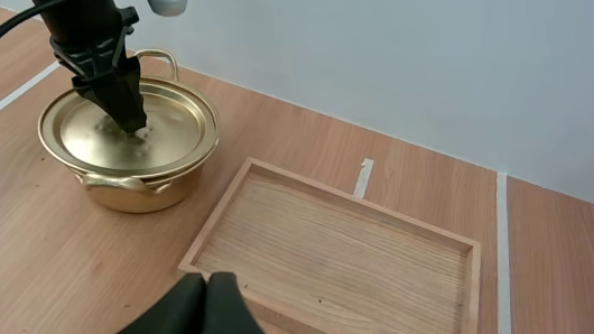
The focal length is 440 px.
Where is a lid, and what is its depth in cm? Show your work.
Location: (77, 131)
Edge pixels: (44, 145), (217, 115)
Size in the image = √((217 − 44)² + (145 − 115)²) = 176 px
Physical size ≈ 16.6 cm
Distance from the camera = focal length × physical size / size in the image = 440 × 16.6 / 176 = 41.5 cm
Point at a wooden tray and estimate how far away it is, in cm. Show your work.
Location: (376, 285)
Edge pixels: (212, 213), (476, 327)
Size in the image = √((476 − 212)² + (327 − 213)²) = 288 px
Physical size ≈ 25.8 cm
Distance from the camera = focal length × physical size / size in the image = 440 × 25.8 / 288 = 39.4 cm
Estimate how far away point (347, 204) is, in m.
0.46
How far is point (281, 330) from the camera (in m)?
0.38
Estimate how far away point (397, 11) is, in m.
0.47
